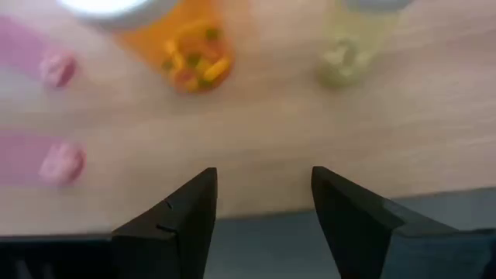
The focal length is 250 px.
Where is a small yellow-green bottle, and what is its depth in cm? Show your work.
Location: (362, 22)
Edges: (329, 17), (380, 49)
Size in the image = √((380 - 329)² + (49 - 17)²) = 60 px
Real size ≈ 2.9 cm
Depth = focal length × real size / size in the image = 250 × 2.9 / 60 = 12.1 cm
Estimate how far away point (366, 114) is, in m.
0.111
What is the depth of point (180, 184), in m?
0.120
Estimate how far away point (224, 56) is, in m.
0.120
